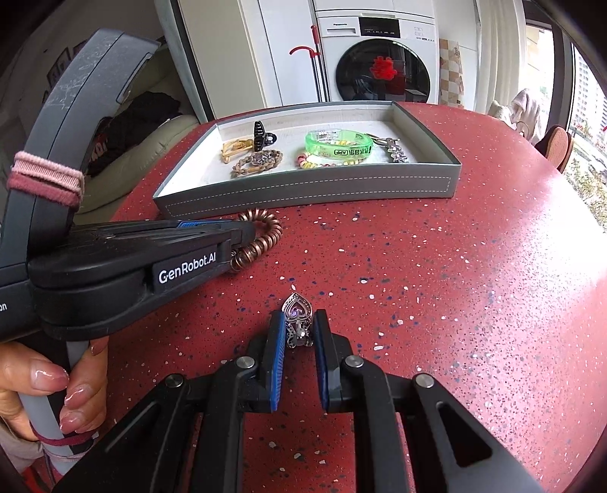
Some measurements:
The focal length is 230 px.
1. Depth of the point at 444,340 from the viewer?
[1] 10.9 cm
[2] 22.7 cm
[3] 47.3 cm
[1] 10.9 cm
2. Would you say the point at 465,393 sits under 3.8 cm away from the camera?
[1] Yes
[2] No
[2] No
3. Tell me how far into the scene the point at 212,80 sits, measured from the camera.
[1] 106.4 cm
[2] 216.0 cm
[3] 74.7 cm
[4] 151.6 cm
[3] 74.7 cm
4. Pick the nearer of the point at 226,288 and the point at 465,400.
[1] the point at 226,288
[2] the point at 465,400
[2] the point at 465,400
